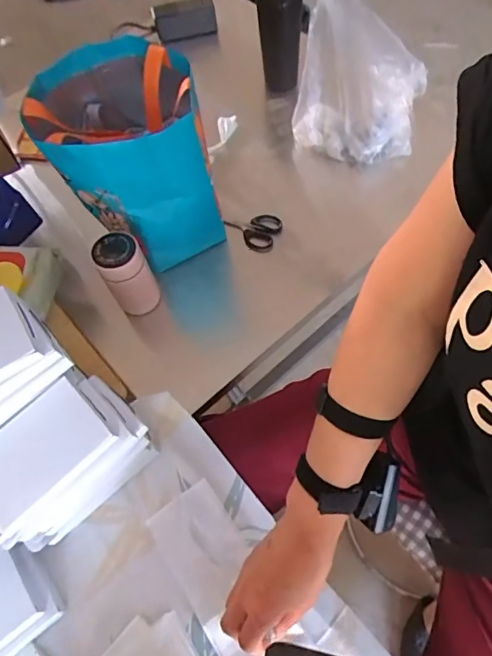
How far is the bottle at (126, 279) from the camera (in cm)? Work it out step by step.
Edges: (105, 233), (147, 314)
Actual size: about 12.9 cm
Size in the image = sqrt((147 - 105)^2 + (314 - 233)^2) = 91 px
Focal length: about 470 px
Distance = focal length * actual size / size in the image = 470 * 12.9 / 91 = 66.6 cm
